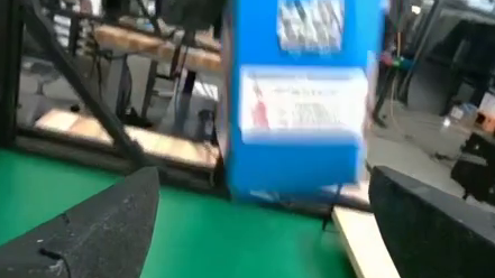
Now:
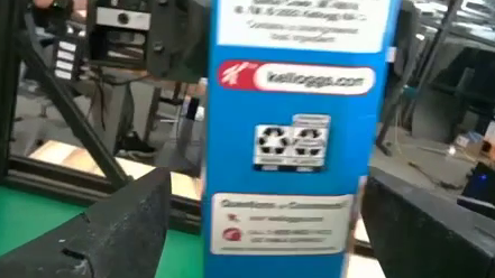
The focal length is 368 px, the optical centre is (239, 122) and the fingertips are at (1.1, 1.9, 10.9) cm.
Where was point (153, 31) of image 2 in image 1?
out of view
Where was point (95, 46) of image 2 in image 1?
[111, 2]
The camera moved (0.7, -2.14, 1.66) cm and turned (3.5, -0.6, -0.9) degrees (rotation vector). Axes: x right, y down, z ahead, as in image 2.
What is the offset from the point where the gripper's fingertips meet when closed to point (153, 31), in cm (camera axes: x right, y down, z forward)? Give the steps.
Same point in image 1: out of view, so can't triangulate
Estimated depth ≈ 19.1 cm
Right of the camera = (x - centre x) × depth / focal length = (153 - 239) × 19.1 / 368 = -4.5 cm
Down from the camera = (y - centre y) × depth / focal length = (31 - 122) × 19.1 / 368 = -4.7 cm
Offset = (right, down, depth) - fingertips = (-4.5, -4.7, 19.1) - (1.1, 1.9, 10.9) = (-5.6, -6.6, 8.2) cm
Is that point where the fingertips would close? no
